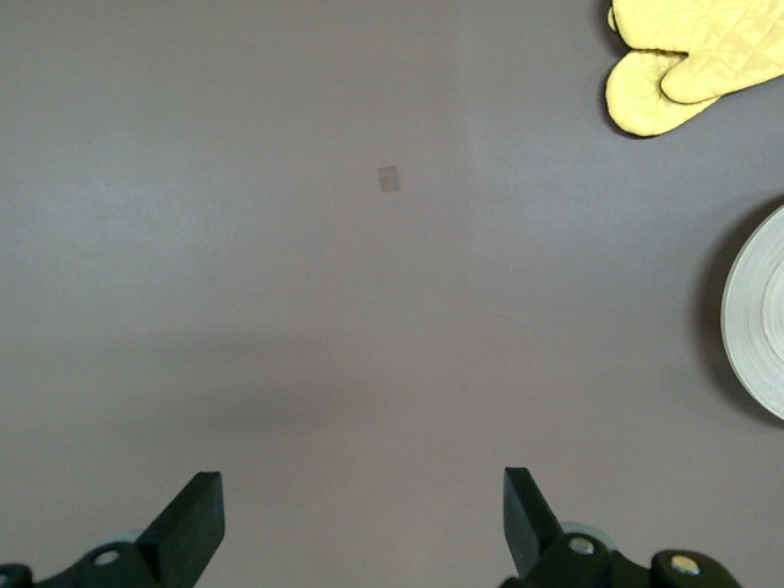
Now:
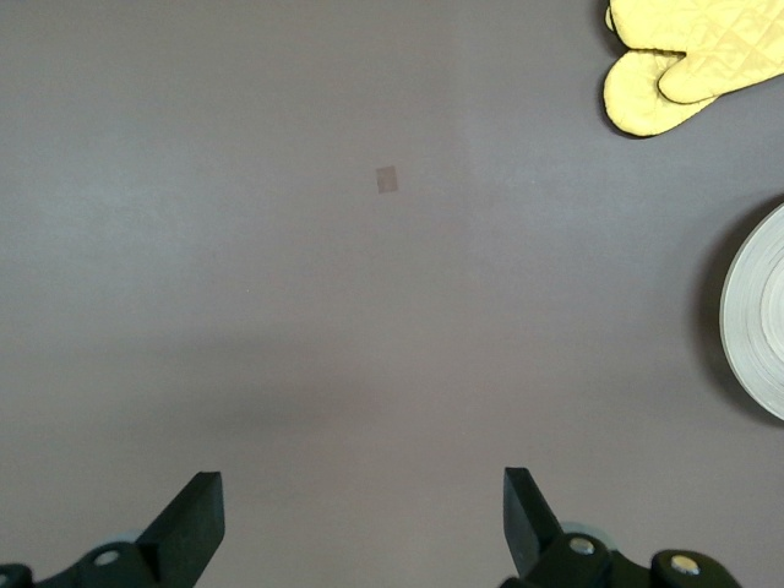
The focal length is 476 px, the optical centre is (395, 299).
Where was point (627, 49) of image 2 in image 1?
[629, 49]
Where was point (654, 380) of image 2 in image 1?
[655, 380]
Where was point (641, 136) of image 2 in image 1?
[643, 136]
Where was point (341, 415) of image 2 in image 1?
[342, 415]
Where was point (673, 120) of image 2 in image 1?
[675, 120]
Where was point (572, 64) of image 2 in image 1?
[574, 64]
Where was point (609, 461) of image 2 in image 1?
[610, 461]
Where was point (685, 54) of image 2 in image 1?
[687, 54]
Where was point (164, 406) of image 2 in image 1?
[165, 404]
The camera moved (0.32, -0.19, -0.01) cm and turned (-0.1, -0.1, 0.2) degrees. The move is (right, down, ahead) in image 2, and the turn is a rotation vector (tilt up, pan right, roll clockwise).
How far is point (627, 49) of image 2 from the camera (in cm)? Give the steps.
Match in image 1: (629, 49)
Lens distortion: small
Corrected for the turn = (629, 49) rotated by (0.1, 0.1, -0.2) degrees = (629, 47)
Shift in x = 629 − 627 = 2 px, too small to triangulate
Depth by eye ≈ 54.7 cm
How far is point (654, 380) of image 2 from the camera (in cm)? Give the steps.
Match in image 1: (655, 380)
Lens distortion: small
Corrected for the turn = (655, 380) rotated by (0.1, 0.1, -0.2) degrees = (656, 378)
Shift in x = 656 − 654 = 2 px, too small to triangulate
Depth by eye ≈ 58.5 cm
